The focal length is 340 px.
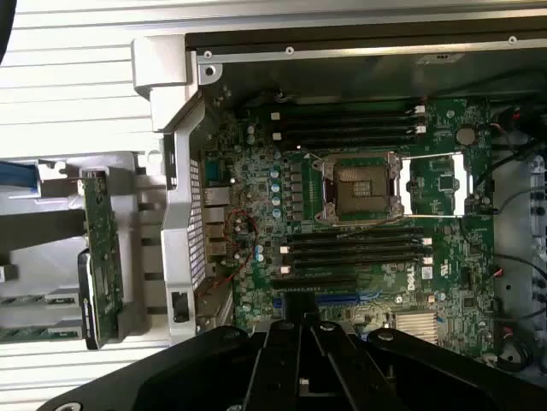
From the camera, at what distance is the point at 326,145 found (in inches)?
14.02

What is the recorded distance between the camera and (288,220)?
1.179 feet

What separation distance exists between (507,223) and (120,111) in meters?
0.453

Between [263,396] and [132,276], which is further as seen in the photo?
[132,276]

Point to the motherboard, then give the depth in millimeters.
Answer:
(359, 214), 360 millimeters

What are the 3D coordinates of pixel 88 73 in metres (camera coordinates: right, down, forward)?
(-0.206, -0.151, 0.371)

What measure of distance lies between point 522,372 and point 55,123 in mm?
589

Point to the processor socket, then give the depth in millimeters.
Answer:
(359,188), 359 millimeters

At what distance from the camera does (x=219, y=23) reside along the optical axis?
0.369m

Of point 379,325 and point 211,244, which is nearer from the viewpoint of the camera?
point 211,244

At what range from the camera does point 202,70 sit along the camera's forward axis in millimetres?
207

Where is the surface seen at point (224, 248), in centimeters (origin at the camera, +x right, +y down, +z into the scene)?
(-5.0, 4.1, 34.7)

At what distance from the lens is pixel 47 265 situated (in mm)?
374

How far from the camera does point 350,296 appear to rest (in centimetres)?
35.9

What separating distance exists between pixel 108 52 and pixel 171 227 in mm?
273

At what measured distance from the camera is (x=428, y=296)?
1.206 ft

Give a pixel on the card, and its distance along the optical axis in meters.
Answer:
(101,257), 0.317 meters

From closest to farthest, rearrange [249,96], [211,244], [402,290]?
[249,96], [211,244], [402,290]

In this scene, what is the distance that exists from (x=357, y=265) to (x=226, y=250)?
5.59 inches

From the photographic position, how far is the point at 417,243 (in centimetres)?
35.7
